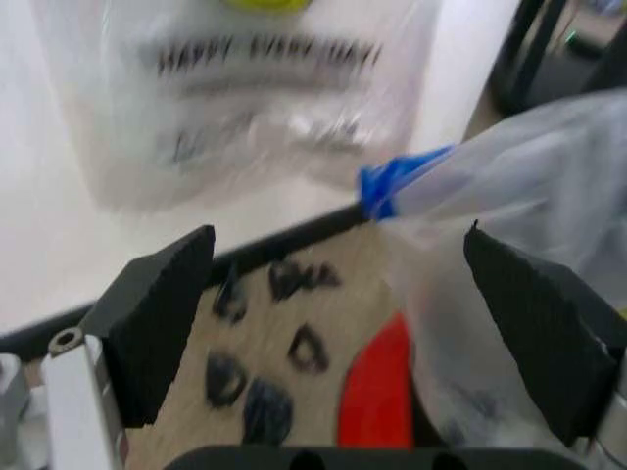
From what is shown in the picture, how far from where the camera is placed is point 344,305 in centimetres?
58.0

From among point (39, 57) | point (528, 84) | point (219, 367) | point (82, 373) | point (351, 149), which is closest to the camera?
point (82, 373)

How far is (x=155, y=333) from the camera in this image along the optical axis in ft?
0.285

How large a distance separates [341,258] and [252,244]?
183 millimetres

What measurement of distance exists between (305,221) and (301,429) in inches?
10.43

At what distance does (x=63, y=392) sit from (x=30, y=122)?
325 mm

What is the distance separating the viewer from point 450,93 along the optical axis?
0.588 meters

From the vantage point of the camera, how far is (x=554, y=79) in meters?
1.107

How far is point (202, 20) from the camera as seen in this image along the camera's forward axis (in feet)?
0.939

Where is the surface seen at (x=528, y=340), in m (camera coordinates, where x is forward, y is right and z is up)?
(0.092, 0.063, -0.023)

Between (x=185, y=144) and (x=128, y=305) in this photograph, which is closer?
(x=128, y=305)

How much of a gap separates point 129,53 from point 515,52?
1.238 metres

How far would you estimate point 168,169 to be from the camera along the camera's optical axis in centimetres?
32.5

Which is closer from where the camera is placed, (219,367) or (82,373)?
(82,373)

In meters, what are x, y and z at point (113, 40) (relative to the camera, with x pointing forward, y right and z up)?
(0.251, -0.160, 0.118)

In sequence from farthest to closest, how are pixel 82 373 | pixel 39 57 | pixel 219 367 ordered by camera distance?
pixel 219 367 > pixel 39 57 > pixel 82 373

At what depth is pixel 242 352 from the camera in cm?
50.0

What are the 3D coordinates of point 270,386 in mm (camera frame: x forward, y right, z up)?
(472, -63, -167)

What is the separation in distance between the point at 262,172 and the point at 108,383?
1.096 ft

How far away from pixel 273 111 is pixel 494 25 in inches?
17.39

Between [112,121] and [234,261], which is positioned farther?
[234,261]

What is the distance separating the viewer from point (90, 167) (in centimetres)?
28.5

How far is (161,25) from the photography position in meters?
0.269
